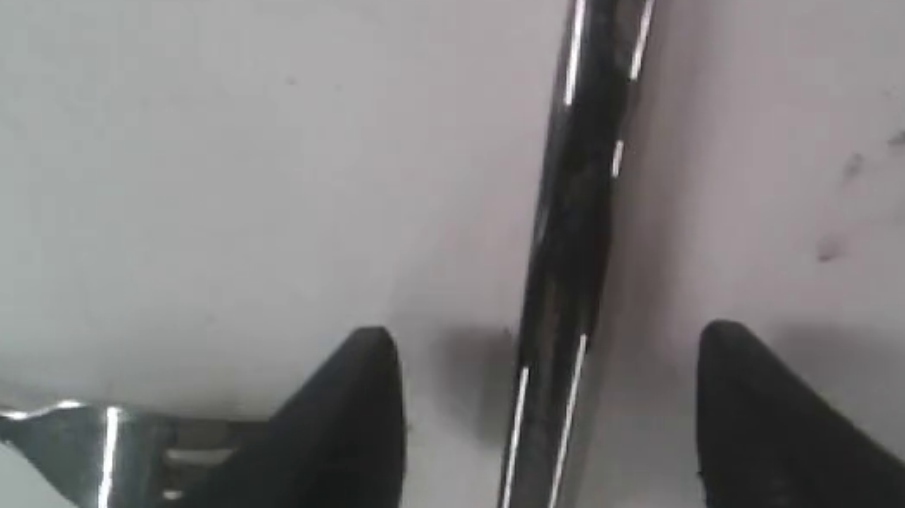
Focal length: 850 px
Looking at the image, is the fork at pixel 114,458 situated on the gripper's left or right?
Left
